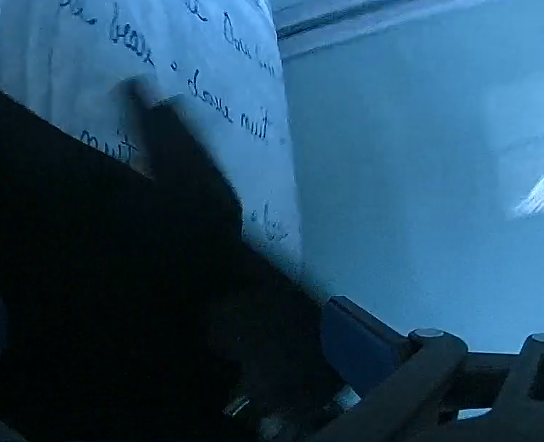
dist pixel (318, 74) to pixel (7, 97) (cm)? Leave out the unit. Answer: 72
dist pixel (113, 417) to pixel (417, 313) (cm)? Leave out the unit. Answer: 60
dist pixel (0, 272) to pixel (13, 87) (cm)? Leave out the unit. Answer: 7
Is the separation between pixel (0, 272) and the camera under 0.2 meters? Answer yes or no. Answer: yes
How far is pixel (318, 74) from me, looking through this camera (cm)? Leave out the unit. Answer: 84
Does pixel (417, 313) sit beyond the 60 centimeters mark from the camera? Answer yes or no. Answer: yes
